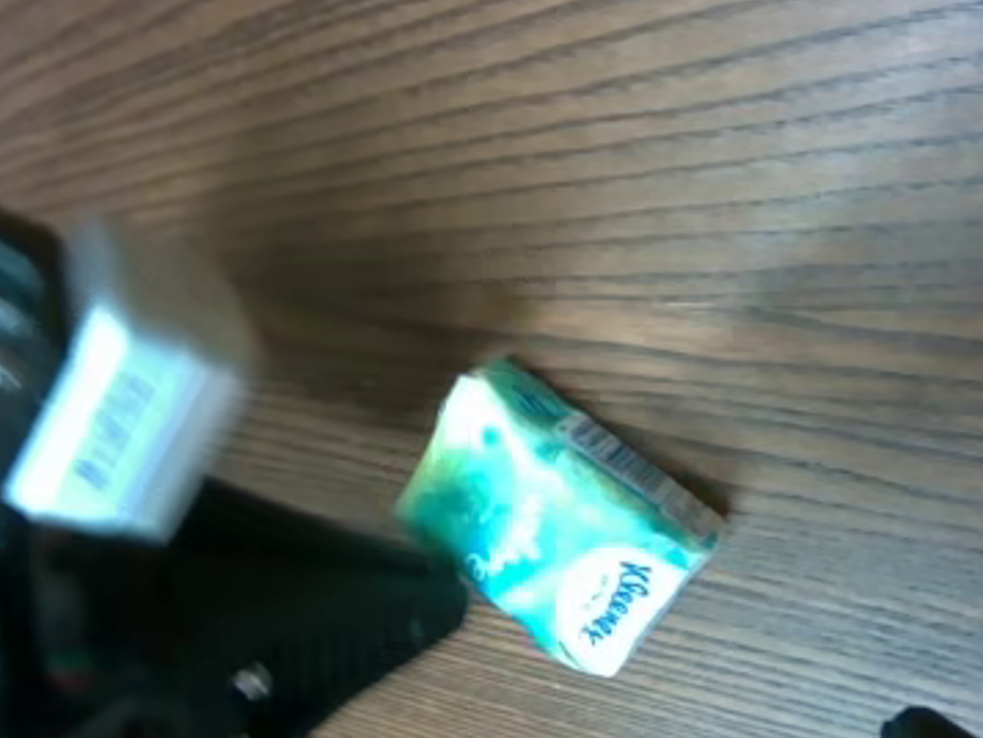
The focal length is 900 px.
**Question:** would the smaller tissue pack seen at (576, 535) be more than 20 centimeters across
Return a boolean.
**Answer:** False

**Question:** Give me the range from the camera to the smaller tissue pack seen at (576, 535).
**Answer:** 21.8 centimeters

